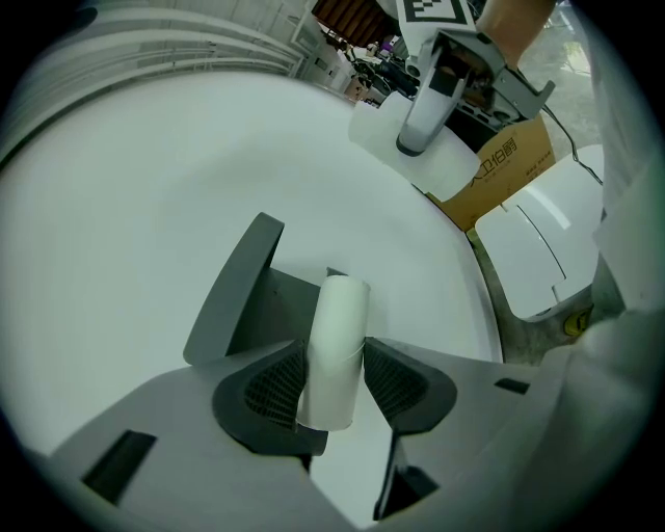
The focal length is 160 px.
What is the distance between the point at 433,291 and the old roll at 335,348, measured point to point (centimetres)? Digits only.
37.5
Estimate the real-world distance between the point at 452,290 and the point at 310,376. Answer in centimetres. Digits only.
51.0
checking depth order, the point at 390,188 or the old roll at 335,348 nearer the camera?
old roll at 335,348
Estimate depth: the point at 433,291. Answer in centimetres. Digits only.
35.1
which is deeper the point at 452,290 or the point at 310,376
point at 452,290
What's the as-the-crow-flies distance from the point at 352,326 to the point at 402,265 (centimetres)? Digits only.
28.9
Find the distance between the point at 352,326 and the camera. Answer in centimetres. Digits only.
7.8
